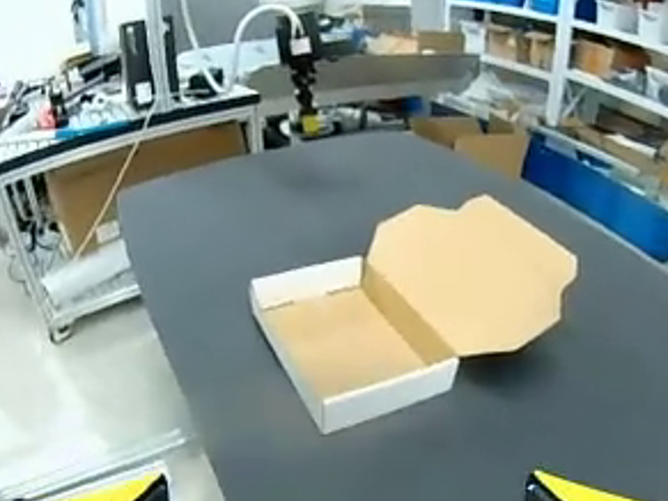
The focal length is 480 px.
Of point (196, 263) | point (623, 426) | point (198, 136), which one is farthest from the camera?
point (198, 136)

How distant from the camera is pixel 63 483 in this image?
1.07 meters

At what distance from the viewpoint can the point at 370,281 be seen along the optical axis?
57.7 centimetres

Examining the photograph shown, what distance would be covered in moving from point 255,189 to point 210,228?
0.15 m

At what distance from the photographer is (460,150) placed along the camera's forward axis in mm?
2211

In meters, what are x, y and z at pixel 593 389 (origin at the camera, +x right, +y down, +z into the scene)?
(0.273, 0.139, 0.440)

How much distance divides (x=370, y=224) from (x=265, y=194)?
212 mm

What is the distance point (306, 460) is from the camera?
38.2 cm

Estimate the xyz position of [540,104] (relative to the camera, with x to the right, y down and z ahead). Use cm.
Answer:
(141.0, -105.1, 305.1)

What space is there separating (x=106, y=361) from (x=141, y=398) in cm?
24.7

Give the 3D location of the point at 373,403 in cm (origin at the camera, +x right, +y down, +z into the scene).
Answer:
(3.4, 13.4, 41.0)

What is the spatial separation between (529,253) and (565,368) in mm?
133

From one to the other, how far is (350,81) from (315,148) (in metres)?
1.37

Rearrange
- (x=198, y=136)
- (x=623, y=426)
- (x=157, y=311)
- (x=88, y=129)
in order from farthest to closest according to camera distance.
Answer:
1. (x=198, y=136)
2. (x=88, y=129)
3. (x=157, y=311)
4. (x=623, y=426)

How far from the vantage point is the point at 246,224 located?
2.441 ft

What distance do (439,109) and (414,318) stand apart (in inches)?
124.64

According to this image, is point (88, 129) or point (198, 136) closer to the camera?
point (88, 129)

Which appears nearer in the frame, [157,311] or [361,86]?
[157,311]

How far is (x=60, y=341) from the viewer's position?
1609mm

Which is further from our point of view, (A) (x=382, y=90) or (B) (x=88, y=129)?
(A) (x=382, y=90)

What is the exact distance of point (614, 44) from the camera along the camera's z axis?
2.48 metres

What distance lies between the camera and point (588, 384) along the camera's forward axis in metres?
0.45

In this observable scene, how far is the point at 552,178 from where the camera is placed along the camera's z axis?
263.5 centimetres
